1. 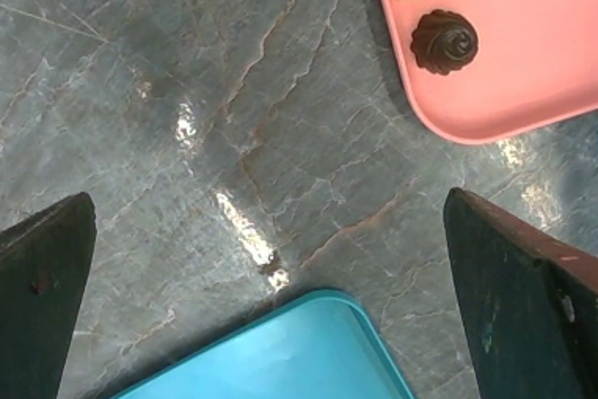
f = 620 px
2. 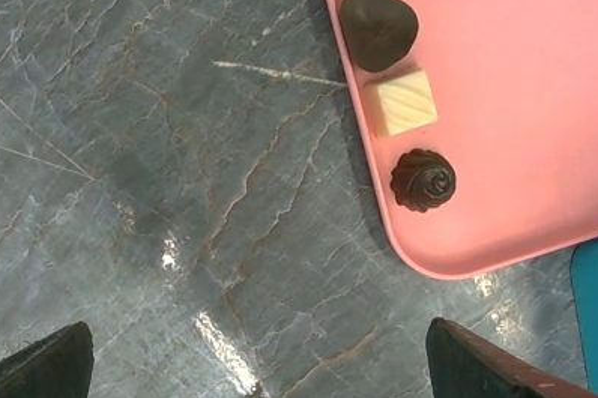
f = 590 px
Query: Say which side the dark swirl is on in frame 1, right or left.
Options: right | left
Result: right
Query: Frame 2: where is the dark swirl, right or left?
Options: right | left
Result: right
